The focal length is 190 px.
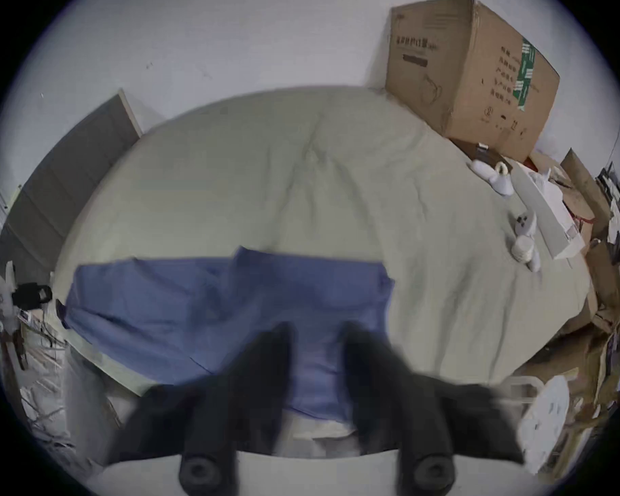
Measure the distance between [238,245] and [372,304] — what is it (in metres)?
0.196

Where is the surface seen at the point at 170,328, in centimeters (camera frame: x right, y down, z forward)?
(-18.5, 10.6, 19.7)

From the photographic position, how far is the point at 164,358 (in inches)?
7.04

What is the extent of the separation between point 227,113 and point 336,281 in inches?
30.41

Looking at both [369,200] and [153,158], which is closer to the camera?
[369,200]

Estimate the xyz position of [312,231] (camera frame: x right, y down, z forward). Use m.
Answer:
(0.004, -0.023, 0.269)

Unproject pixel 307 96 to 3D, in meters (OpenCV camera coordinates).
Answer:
(-0.013, -0.609, 0.622)

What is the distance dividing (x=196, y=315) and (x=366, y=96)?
90.1cm

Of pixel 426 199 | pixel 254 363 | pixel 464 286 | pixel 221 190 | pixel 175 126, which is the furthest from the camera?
pixel 175 126

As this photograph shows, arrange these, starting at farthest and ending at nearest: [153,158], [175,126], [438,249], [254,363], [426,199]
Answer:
[175,126]
[153,158]
[426,199]
[438,249]
[254,363]

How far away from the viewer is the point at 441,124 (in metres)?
0.429

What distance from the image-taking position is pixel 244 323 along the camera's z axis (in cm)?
19.9

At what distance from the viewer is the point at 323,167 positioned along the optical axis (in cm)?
34.1

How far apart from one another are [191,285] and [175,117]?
116.0cm

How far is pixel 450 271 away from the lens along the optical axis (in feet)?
0.726

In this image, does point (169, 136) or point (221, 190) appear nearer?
point (221, 190)

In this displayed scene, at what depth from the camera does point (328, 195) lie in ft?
0.993

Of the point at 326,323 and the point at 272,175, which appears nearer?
the point at 326,323

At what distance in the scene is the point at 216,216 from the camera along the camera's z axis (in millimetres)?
299

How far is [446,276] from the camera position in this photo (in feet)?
0.714

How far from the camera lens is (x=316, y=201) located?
11.70 inches

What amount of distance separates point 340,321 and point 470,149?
64.2 centimetres

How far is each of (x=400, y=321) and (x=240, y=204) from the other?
29.3cm
